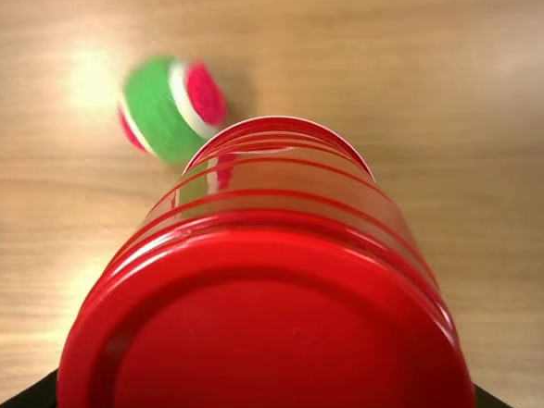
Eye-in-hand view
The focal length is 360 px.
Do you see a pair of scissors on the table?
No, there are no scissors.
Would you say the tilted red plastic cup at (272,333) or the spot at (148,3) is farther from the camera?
spot at (148,3)
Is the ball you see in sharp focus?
No, the ball looks blurry.
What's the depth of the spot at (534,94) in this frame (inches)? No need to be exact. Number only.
10
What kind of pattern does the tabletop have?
Light brown wood grain
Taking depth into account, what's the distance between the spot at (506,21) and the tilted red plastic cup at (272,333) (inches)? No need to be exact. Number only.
12
